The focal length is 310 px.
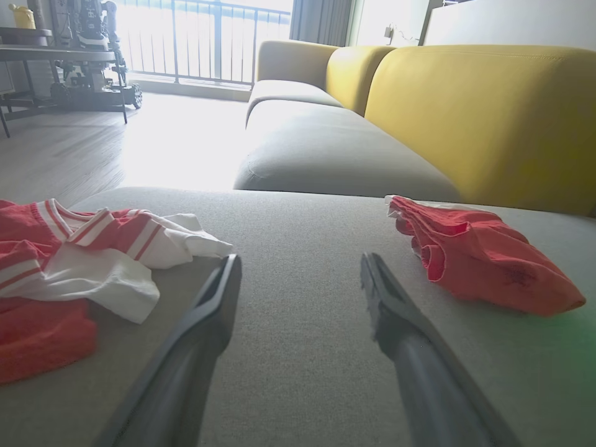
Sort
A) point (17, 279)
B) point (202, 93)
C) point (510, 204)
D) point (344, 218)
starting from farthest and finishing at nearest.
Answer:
point (202, 93), point (510, 204), point (344, 218), point (17, 279)

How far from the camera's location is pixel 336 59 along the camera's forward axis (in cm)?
209.3

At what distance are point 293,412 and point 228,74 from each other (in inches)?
141.37

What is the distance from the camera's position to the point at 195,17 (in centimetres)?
296.0

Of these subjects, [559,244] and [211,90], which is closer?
[559,244]

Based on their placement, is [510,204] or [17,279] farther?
[510,204]

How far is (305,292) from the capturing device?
0.294m

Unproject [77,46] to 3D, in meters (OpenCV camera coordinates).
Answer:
(-1.558, -1.251, 2.036)

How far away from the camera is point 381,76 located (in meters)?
1.337

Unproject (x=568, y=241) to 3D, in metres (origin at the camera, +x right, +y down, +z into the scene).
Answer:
(0.412, 0.027, 0.452)

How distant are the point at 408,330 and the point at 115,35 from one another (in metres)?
2.869

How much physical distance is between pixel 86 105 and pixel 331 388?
274.2 cm

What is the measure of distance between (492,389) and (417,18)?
6.276 ft

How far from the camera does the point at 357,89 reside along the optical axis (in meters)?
1.592

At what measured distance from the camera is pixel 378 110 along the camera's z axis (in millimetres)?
1324

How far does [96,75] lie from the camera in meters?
2.214

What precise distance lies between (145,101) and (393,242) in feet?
9.760

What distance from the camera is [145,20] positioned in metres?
2.911

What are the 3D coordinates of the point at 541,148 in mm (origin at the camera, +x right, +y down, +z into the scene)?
(524, -163, 637)

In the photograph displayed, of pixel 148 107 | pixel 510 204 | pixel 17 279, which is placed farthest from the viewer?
pixel 148 107

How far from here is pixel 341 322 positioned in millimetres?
268

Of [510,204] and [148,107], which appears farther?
[148,107]

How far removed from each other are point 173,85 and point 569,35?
3.209m
